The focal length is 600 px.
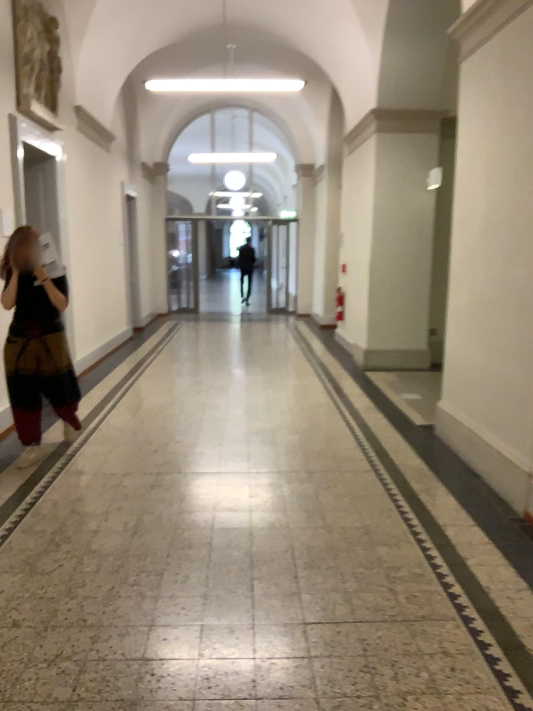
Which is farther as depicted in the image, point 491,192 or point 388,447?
point 388,447

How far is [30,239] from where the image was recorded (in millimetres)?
3951

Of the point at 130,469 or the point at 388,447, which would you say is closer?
the point at 130,469

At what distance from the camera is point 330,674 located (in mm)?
2049

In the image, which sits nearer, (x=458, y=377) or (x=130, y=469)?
(x=130, y=469)

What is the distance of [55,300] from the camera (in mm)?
4117

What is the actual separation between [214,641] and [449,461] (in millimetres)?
2375

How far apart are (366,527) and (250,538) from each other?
0.62m

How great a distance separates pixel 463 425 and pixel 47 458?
2882mm

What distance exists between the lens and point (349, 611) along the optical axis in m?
2.41

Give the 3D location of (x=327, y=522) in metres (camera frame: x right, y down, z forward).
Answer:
(0.32, 0.90, 3.19)

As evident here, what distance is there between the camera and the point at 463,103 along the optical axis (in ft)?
13.6

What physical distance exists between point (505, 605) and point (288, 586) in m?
0.89

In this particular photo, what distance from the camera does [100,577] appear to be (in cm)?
263

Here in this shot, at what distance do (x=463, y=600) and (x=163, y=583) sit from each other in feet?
4.17

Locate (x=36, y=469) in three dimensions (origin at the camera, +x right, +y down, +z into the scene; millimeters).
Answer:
(-1501, 752, 3881)

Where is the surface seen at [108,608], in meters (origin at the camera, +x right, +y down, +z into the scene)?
(-0.64, 1.03, 2.41)

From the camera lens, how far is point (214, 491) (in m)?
3.58

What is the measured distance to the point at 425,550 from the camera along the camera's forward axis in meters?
2.90

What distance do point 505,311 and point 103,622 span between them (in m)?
2.70

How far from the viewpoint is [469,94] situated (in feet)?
13.4
